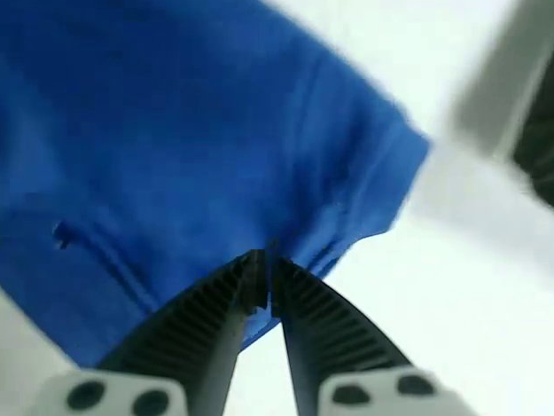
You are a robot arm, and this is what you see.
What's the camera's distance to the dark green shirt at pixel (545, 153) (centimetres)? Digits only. 15.1
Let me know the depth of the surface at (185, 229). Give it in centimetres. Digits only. 18.8
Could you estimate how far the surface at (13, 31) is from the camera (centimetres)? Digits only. 16.8
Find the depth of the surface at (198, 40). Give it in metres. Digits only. 0.173
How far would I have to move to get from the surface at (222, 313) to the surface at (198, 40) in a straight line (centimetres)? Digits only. 12.3
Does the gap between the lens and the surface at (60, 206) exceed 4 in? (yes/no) Yes.
